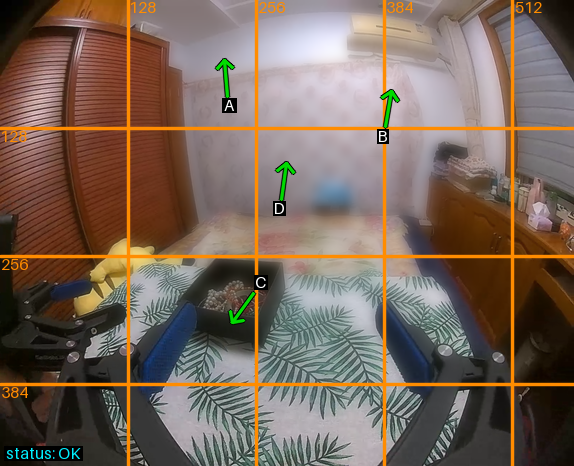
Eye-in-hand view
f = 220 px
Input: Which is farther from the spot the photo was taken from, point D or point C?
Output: point D
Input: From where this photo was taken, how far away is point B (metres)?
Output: 1.5 m
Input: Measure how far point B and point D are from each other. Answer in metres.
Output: 1.3 m
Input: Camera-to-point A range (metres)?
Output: 1.7 m
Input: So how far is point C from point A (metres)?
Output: 2.6 m
